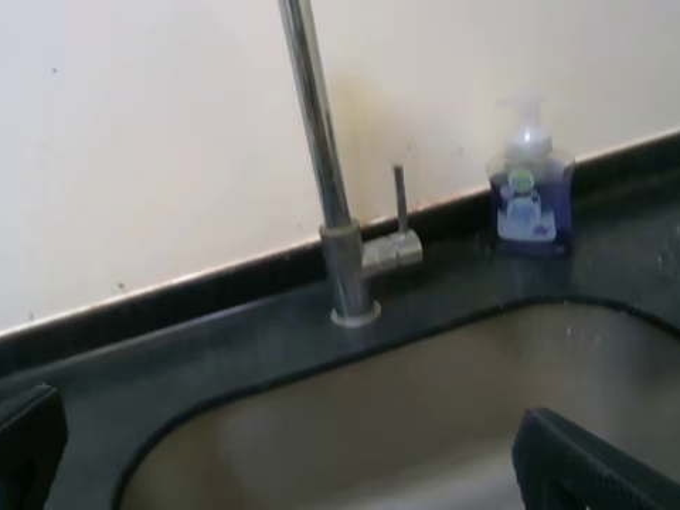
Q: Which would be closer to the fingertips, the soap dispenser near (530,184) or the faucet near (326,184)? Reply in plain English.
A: The faucet is the closer one.
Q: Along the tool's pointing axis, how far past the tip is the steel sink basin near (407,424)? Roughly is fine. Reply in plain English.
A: 127 mm from the fingertips.
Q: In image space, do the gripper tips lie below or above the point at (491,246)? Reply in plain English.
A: In the image, the gripper tips are below the point at (491,246).
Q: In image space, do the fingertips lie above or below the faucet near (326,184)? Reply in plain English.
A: In the photo, the fingertips are below the faucet near (326,184).
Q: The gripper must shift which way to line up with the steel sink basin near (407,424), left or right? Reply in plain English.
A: Easy: right.
